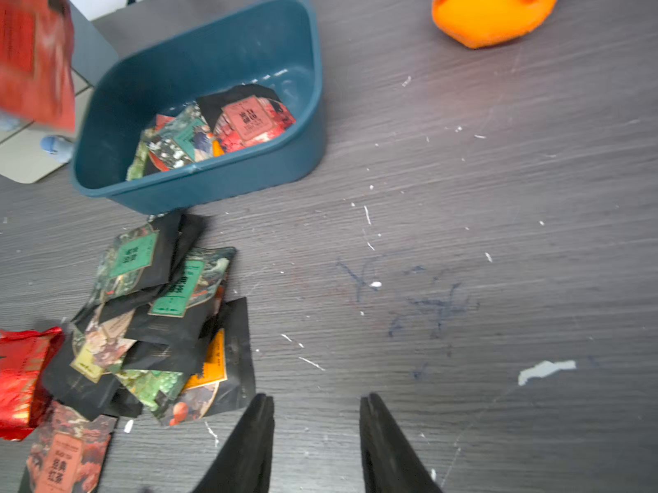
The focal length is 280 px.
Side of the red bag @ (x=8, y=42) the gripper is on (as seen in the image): right
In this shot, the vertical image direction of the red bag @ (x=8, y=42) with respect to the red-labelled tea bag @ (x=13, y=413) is up.
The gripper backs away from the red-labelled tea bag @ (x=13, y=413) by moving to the right.
